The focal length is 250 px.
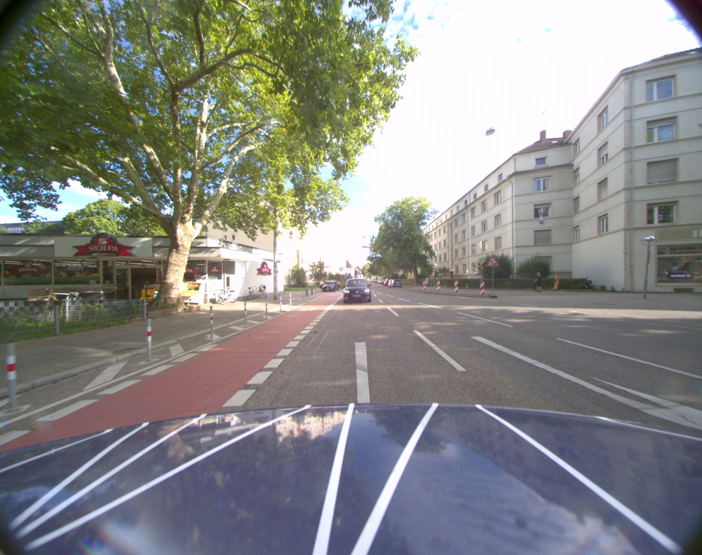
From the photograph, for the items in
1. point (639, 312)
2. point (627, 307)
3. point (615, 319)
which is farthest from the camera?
point (627, 307)

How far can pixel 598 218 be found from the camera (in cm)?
2210

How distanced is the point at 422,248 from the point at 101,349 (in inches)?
1733

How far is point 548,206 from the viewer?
27862 millimetres

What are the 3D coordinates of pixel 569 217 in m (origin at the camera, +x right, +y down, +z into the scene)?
(23.74, -6.86, 26.94)

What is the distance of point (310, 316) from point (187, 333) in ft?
16.2

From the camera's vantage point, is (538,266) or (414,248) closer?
(538,266)

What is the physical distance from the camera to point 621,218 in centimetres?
1891

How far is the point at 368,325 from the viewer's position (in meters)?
8.89

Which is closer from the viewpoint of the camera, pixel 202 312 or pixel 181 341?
pixel 181 341

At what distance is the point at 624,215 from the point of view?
18598 mm

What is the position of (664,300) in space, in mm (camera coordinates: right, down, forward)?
(18324, 1213, 14483)

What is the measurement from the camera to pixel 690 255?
17.4 metres

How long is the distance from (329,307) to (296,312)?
211cm

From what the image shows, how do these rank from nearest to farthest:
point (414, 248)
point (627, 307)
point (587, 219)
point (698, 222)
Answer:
point (627, 307), point (698, 222), point (587, 219), point (414, 248)

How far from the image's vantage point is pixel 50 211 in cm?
1393

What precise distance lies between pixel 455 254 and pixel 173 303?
47.0 m

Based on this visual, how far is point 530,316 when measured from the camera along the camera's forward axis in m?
9.70

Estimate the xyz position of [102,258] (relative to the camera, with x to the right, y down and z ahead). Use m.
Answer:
(-12.84, -1.13, 12.66)

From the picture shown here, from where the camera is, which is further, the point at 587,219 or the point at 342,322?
the point at 587,219

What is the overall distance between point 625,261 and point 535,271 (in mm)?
5706

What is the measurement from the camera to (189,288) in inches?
604

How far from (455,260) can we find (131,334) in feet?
161
